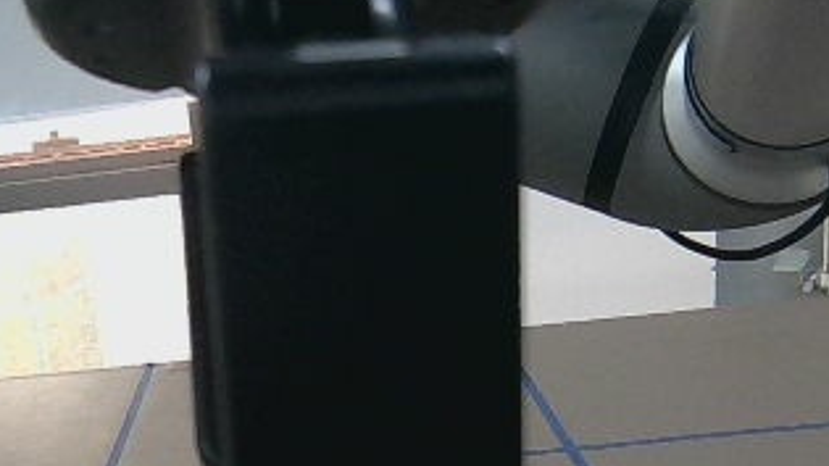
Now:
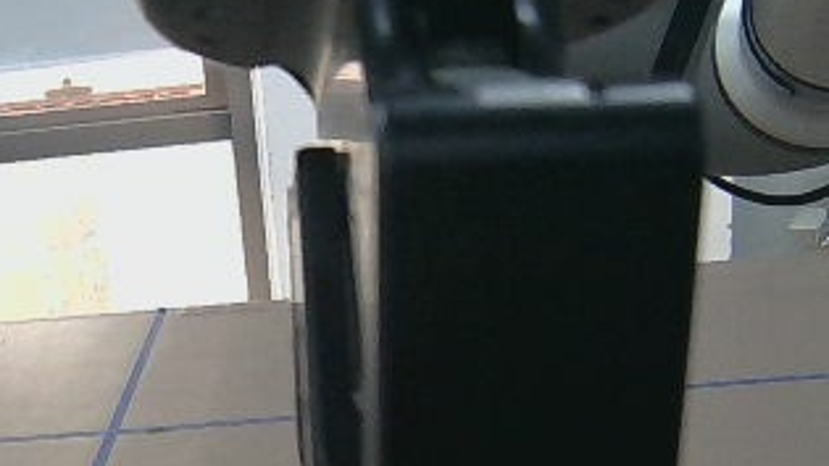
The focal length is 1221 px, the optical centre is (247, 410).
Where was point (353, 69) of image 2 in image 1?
moved
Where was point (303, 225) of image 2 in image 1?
moved
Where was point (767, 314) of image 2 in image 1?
[751, 363]
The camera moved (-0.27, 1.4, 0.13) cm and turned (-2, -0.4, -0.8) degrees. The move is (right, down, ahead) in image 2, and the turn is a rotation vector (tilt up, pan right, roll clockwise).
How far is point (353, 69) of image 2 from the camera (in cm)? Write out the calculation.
Same point in image 1: it moved, so can't triangulate
Depth by eye: about 14.7 cm
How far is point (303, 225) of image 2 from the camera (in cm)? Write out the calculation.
Same point in image 1: it moved, so can't triangulate
Depth by eye: about 17.3 cm
